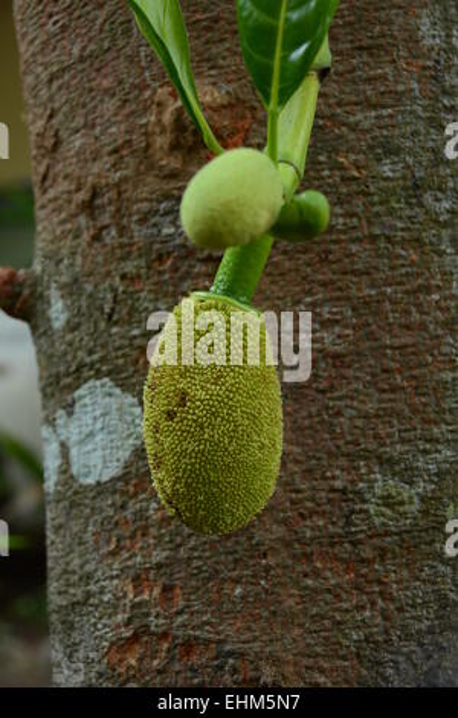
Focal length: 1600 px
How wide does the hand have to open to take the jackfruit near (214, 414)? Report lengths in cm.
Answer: Maybe 7 cm.
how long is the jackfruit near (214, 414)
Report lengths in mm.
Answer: My estimate is 117 mm.
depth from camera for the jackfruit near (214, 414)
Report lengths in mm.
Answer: Maybe 775 mm.
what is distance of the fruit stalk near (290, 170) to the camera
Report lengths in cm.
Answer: Maybe 80 cm.
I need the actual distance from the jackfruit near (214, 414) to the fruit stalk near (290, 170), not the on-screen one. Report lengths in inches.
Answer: The distance is about 5 in.
